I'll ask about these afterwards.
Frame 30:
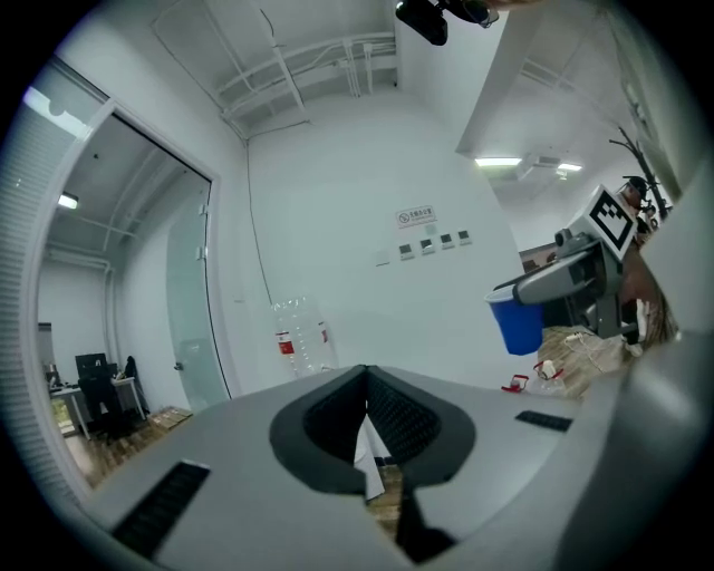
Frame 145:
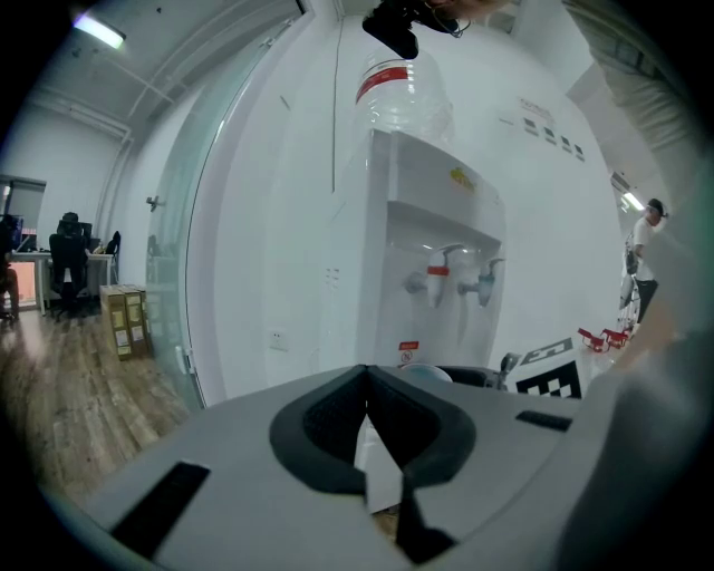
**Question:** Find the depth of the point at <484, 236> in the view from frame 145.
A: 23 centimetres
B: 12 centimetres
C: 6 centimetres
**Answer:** A

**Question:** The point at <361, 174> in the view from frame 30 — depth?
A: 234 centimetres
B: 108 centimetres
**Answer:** B

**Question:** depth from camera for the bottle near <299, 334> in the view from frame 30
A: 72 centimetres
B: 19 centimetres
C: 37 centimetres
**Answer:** A

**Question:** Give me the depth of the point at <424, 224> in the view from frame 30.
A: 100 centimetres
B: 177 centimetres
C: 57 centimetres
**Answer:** A

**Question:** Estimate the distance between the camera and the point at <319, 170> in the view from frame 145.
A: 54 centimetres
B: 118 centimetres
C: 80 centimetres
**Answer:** A

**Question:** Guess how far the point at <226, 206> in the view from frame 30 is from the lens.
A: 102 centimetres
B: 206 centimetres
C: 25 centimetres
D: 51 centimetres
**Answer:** A

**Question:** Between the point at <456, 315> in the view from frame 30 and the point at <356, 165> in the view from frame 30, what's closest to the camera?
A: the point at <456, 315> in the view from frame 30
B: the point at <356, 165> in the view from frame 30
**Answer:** A

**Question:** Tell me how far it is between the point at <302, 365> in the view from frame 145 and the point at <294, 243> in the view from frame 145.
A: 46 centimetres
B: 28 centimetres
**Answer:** A

